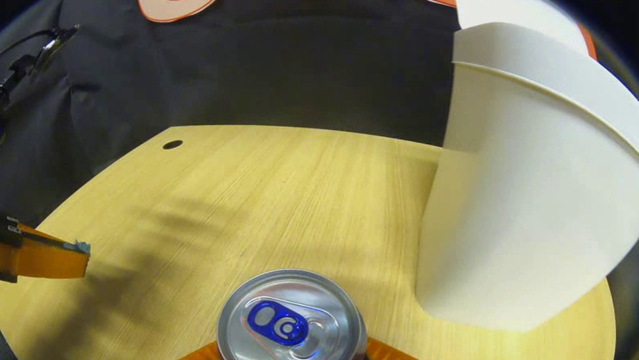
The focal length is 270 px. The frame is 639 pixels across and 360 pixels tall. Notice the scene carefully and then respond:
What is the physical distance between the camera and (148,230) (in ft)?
0.88

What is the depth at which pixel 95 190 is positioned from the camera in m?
0.37

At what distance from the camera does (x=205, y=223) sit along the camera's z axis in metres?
0.28

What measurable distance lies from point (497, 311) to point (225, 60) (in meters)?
0.64

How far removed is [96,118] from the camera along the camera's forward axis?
43.4cm

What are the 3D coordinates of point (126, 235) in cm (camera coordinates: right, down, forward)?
(-25.0, 6.9, 26.0)

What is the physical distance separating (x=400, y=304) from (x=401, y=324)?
2.0 centimetres

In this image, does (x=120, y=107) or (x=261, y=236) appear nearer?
(x=261, y=236)

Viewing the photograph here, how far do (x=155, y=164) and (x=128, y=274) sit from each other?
298 mm

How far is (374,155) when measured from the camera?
436mm

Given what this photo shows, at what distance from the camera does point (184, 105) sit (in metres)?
0.55

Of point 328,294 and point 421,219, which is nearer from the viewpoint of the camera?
point 328,294

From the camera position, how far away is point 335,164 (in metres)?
0.40

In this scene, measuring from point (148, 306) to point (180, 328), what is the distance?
47 mm

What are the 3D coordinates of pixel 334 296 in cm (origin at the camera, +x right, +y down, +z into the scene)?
(0.8, 5.8, 10.3)

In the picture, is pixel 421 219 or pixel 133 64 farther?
pixel 133 64

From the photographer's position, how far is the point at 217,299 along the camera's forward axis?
0.19 meters

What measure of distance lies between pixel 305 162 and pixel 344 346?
1.123 feet

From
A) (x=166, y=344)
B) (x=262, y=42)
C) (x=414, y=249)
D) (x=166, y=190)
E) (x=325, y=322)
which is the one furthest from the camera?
(x=262, y=42)

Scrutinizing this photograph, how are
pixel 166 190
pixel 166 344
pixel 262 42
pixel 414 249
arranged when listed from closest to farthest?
pixel 166 344 < pixel 414 249 < pixel 166 190 < pixel 262 42

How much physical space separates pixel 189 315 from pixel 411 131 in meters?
0.52

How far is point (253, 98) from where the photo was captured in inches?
21.68

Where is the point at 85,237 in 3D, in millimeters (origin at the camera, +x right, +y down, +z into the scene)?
(-339, 74, 252)
